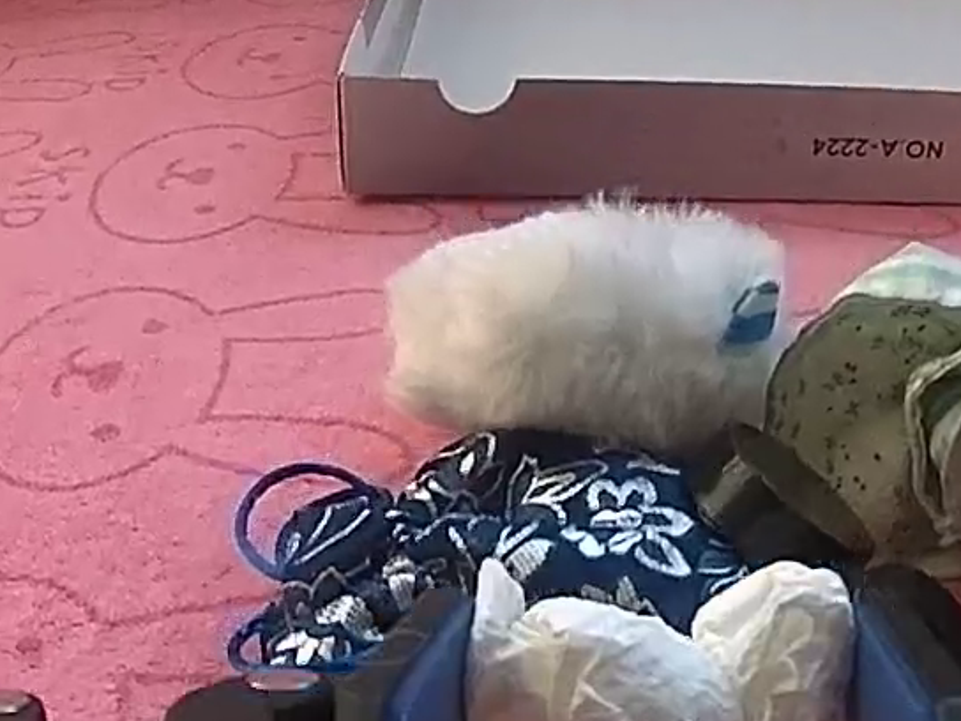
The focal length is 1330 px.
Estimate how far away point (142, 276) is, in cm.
31.6
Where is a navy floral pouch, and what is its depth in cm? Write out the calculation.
Location: (525, 520)
Opposite edges: (264, 574), (707, 515)
Apparent size = sqrt((707 - 264)^2 + (574 - 515)^2) = 447 px
True size ≈ 7.0 cm
Distance from the camera = focal length * true size / apparent size = 1330 * 7.0 / 447 = 20.8 cm
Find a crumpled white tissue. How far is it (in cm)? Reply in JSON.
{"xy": [658, 670], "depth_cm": 13.8}
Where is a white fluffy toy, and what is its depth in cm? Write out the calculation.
Location: (578, 317)
Opposite edges: (386, 300), (785, 342)
Apparent size = sqrt((785 - 386)^2 + (342 - 300)^2) = 401 px
True size ≈ 6.9 cm
Distance from the camera = focal length * true size / apparent size = 1330 * 6.9 / 401 = 22.9 cm
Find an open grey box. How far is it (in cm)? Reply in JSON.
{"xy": [772, 140], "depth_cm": 35.3}
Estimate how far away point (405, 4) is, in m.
0.464
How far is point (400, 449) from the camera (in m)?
0.262
